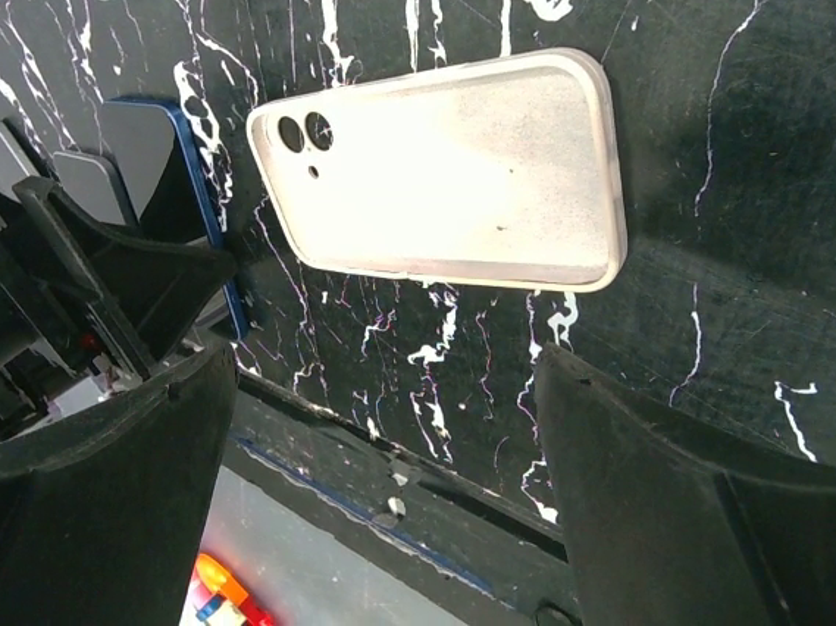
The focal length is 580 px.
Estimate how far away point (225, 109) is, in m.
0.27
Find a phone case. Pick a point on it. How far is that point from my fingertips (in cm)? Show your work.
Where the fingertips would meet: pixel (382, 356), depth ≈ 14.9 cm
Phone case: pixel (465, 174), depth ≈ 20.3 cm
Forward = object depth − fingertip depth = 20.3 − 14.9 = 5.4 cm
Right of the fingertips ≈ 2.8 cm
Down from the fingertips ≈ -5.7 cm
Straight-line distance = √(forward² + right² + down²) = √(5.4² + 2.8² + (-5.7)²) = 8.3 cm
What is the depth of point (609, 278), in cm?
18.1
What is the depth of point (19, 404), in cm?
49.1
